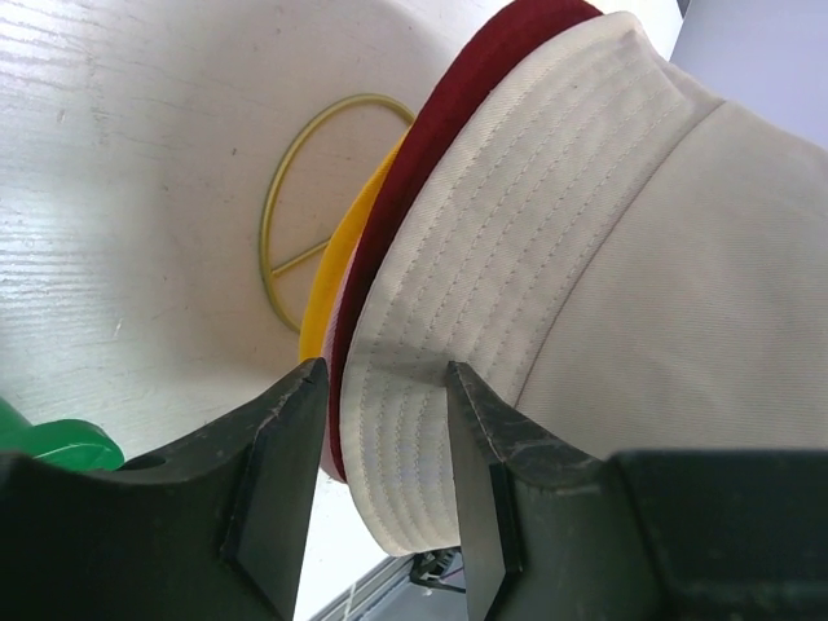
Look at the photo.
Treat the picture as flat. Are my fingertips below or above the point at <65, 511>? Above.
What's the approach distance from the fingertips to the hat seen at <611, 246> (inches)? About 0.8 in.
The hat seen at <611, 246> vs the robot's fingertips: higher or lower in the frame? Higher.
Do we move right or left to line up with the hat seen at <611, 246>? Right.
